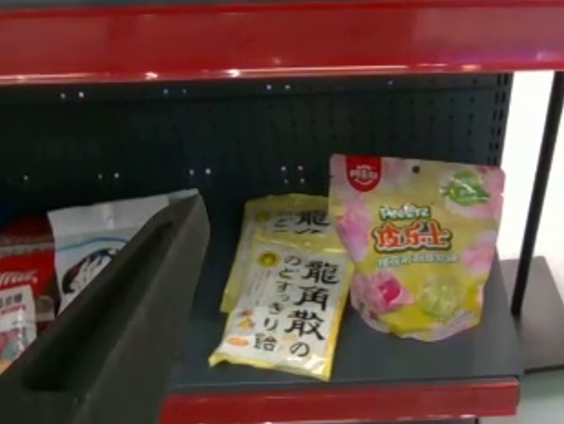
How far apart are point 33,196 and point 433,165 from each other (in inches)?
22.88

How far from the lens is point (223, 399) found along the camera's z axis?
65.1 cm

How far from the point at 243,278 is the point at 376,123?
255 millimetres

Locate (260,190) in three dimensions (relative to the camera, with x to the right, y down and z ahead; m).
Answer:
(-0.025, -0.028, 0.851)

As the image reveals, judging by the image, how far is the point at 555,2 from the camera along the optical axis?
314mm

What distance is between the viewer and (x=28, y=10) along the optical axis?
35.6 cm

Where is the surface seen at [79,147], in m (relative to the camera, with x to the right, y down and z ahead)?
(-0.250, -0.081, 0.829)

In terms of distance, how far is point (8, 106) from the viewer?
800 millimetres

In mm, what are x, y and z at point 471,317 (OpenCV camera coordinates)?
(212, 117, 641)

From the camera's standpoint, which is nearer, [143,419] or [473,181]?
[143,419]

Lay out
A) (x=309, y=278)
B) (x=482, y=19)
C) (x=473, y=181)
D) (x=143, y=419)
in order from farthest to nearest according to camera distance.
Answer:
(x=309, y=278) → (x=473, y=181) → (x=482, y=19) → (x=143, y=419)

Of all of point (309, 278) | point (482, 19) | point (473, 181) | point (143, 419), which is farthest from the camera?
point (309, 278)

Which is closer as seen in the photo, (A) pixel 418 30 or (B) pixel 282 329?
(A) pixel 418 30

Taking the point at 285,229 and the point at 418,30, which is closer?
the point at 418,30

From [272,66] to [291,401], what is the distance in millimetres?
410

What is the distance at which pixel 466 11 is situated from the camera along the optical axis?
1.055 ft

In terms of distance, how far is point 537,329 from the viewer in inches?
47.43

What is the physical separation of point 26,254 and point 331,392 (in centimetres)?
40.8

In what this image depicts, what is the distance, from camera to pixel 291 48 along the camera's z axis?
0.34m

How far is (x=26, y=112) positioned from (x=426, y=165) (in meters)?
0.51

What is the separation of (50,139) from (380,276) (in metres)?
0.47

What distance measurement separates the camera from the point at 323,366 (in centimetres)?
63.4

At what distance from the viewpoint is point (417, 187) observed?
570mm
